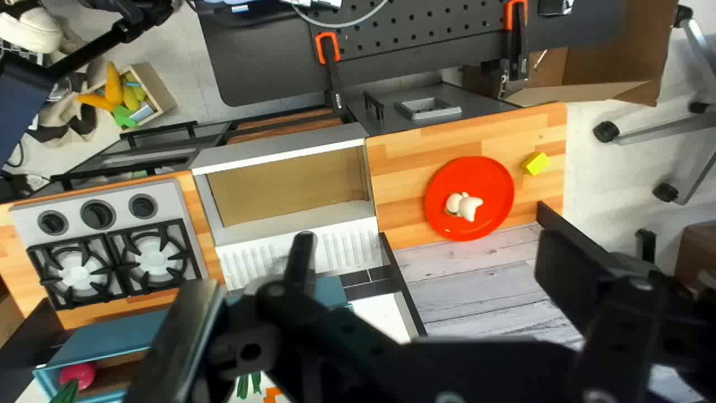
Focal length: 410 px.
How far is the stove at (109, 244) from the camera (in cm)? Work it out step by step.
True size ≈ 29.8 cm
Edges: (30, 260), (193, 229)
Size in the image = √((193 - 30)² + (260 - 229)²) = 166 px
Distance = focal length × true size / size in the image = 410 × 29.8 / 166 = 73.6 cm
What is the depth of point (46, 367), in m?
0.70
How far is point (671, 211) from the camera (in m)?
1.50
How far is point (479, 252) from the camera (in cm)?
79.4
